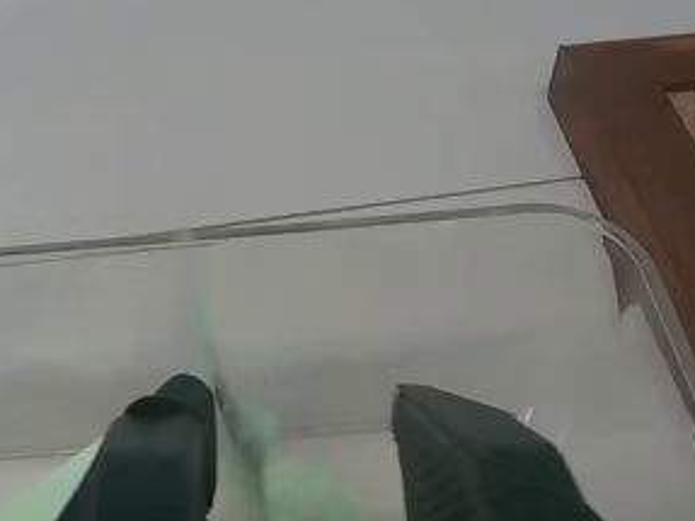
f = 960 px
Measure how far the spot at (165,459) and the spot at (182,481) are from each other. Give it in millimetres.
3 mm
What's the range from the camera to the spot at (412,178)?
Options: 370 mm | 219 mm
219 mm
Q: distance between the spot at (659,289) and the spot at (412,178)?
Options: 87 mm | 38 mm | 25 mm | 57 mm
57 mm
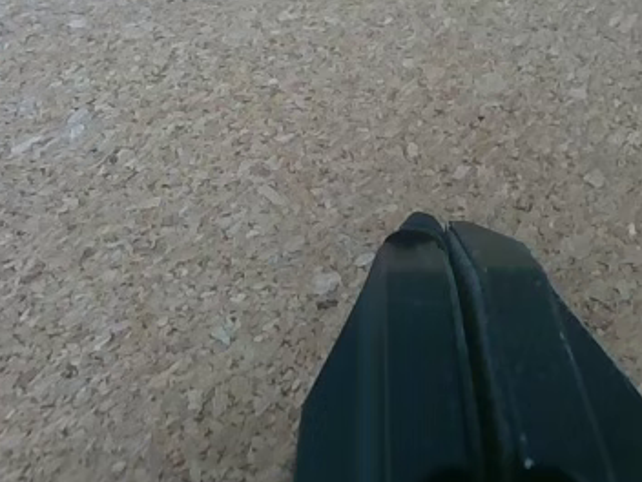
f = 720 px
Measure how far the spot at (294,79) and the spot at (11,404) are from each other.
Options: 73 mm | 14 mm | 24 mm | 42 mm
73 mm
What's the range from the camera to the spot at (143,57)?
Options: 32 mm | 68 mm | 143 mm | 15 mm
143 mm
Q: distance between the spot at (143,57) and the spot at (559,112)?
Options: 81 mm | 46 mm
81 mm
